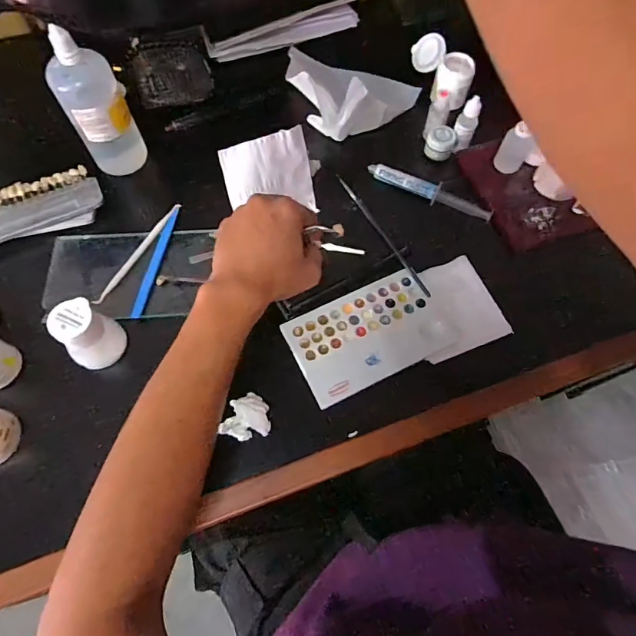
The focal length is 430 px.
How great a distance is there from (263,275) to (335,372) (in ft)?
0.39

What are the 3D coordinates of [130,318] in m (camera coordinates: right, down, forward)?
(-0.185, 0.000, 0.426)

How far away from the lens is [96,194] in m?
0.48

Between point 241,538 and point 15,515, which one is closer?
point 15,515

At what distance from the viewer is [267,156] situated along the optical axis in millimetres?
439

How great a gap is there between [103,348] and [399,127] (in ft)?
1.39

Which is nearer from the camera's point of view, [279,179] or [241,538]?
[279,179]

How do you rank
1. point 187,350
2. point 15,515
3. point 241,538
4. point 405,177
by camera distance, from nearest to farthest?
point 187,350, point 15,515, point 405,177, point 241,538

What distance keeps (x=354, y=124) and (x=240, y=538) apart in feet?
1.84

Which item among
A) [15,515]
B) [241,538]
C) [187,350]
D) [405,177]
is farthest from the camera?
[241,538]

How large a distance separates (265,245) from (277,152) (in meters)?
0.13

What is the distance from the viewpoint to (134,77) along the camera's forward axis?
0.53 metres

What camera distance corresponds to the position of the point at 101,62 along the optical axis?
1.386 ft

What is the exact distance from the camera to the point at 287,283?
37.0 centimetres

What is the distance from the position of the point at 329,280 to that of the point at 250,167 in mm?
142

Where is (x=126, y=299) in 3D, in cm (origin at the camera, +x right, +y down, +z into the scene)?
(-19.2, -1.9, 43.4)

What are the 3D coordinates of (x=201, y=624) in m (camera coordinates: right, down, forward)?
(-0.272, 0.716, 1.011)

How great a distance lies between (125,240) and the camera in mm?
485

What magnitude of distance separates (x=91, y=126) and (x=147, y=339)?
223 millimetres

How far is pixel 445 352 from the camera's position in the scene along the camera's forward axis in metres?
0.42

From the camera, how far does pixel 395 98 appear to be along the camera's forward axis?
0.53m

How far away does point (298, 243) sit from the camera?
0.38 metres

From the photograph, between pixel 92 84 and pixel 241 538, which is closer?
pixel 92 84
